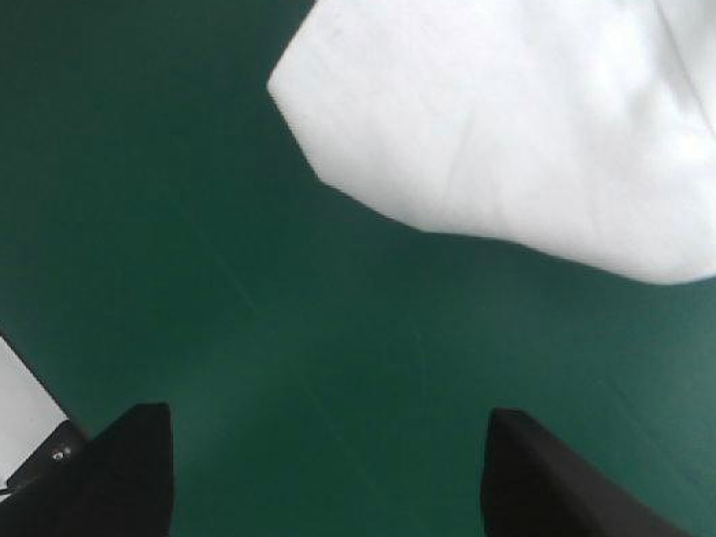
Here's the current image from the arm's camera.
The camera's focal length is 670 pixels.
To bring the jaws onto the T-shirt at (x=528, y=120) vertically in the wrist view, the gripper should travel 5.2 cm up.
Taken left-right from the claw, the T-shirt at (x=528, y=120) is located 4.6 cm right.
The axial distance from the jaws to the teal-green cover at (x=293, y=295) is 8.3 cm.
